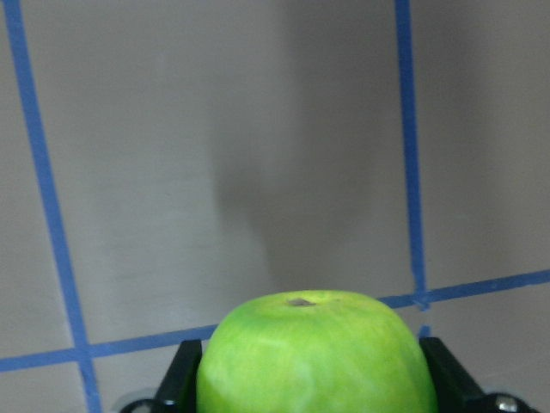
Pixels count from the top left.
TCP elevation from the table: 119 millimetres
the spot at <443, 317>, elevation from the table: 0 millimetres
